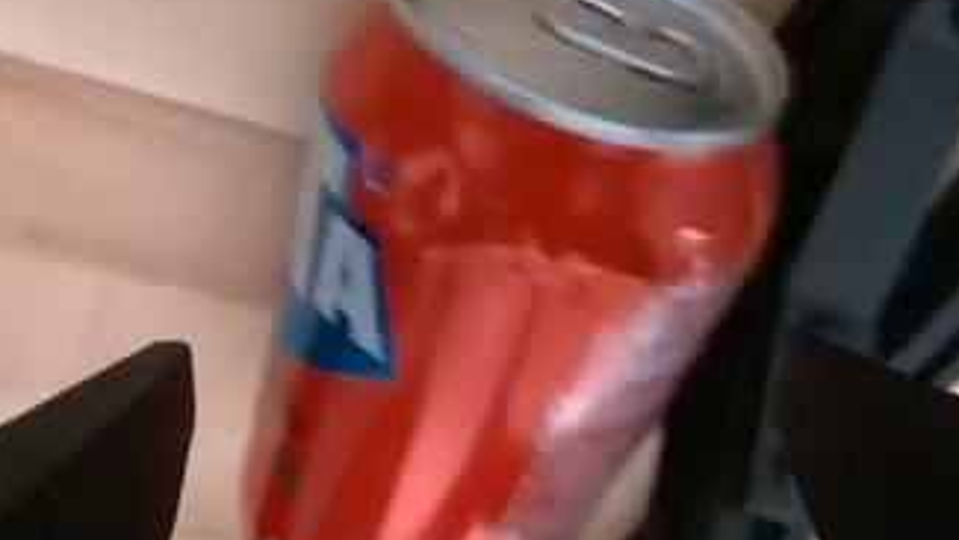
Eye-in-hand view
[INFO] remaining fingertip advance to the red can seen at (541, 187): 0.5 inches
